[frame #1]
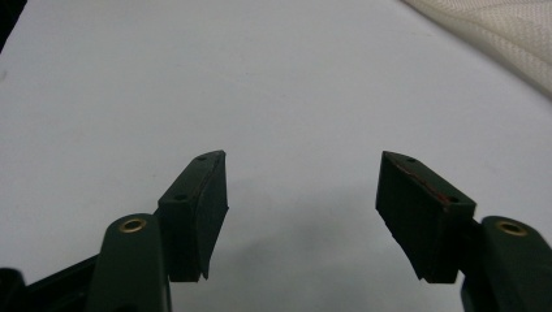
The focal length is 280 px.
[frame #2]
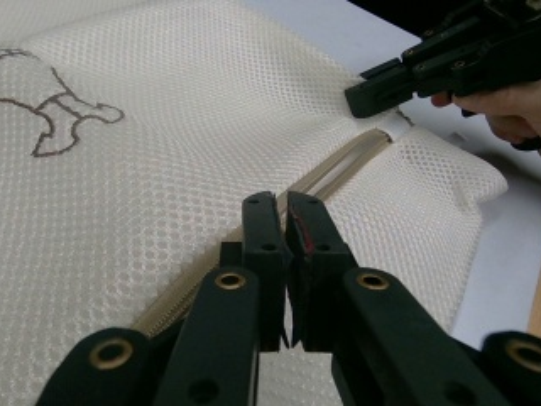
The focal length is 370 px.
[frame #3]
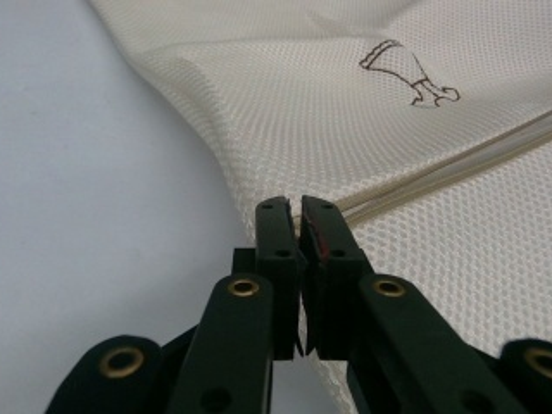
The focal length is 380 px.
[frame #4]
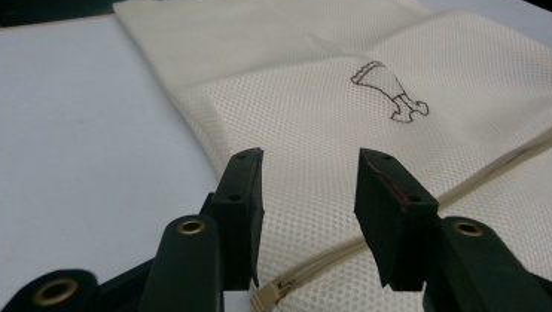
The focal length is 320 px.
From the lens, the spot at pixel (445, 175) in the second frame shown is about 0.244m away.
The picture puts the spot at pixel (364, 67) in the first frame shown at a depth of 0.214m.
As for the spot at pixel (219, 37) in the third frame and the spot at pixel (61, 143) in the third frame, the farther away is the spot at pixel (219, 37) in the third frame.
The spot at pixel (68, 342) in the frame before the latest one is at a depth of 0.162m.
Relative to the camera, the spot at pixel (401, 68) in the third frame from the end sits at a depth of 0.258m.
